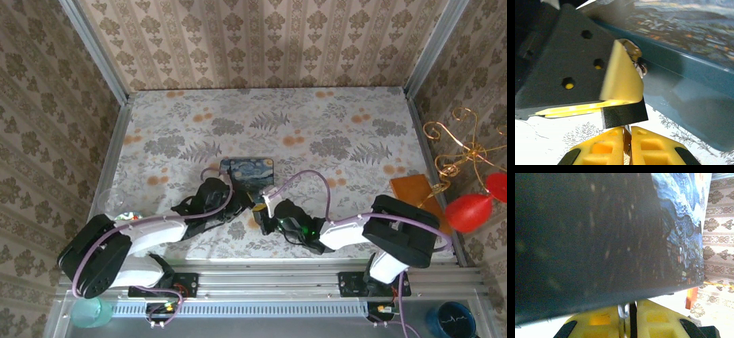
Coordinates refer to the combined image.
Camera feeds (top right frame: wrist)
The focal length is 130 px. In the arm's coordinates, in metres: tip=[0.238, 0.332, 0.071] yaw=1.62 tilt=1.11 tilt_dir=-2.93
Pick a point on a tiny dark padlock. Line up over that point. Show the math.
Tiny dark padlock: pixel (624, 115)
Where the gripper would land: (627, 133)
Offset right in the image ≈ 0.002 m
Offset up in the image ≈ 0.007 m
Image right, in the arm's axes = (cos(yaw), sin(yaw)) = (cos(1.62), sin(1.62)) = (-0.049, 0.999)
Image up, in the arm's axes = (-sin(yaw), cos(yaw)) = (-0.999, -0.049)
Move = offset right × image right + offset up × image up = 0.002 × (-0.049, 0.999) + 0.007 × (-0.999, -0.049) = (-0.007, 0.002) m
New position = tip + move = (0.238, 0.332) + (-0.007, 0.002) = (0.231, 0.334) m
Length of the move = √((-0.007)² + 0.002²) = 0.007 m
Lined up before moving (within 0.02 m)? 0.007 < 0.02, so yes
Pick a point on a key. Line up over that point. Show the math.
Key: pixel (627, 139)
Where the gripper would land: (627, 133)
Offset right in the image ≈ 0.003 m
Offset up in the image ≈ -0.006 m
Image right, in the arm's axes = (cos(yaw), sin(yaw)) = (cos(1.62), sin(1.62)) = (-0.049, 0.999)
Image up, in the arm's axes = (-sin(yaw), cos(yaw)) = (-0.999, -0.049)
Move = offset right × image right + offset up × image up = 0.003 × (-0.049, 0.999) + (-0.006) × (-0.999, -0.049) = (0.006, 0.003) m
New position = tip + move = (0.238, 0.332) + (0.006, 0.003) = (0.244, 0.335) m
Length of the move = √(0.006² + 0.003²) = 0.007 m
Lined up before moving (within 0.02 m)? 0.007 < 0.02, so yes
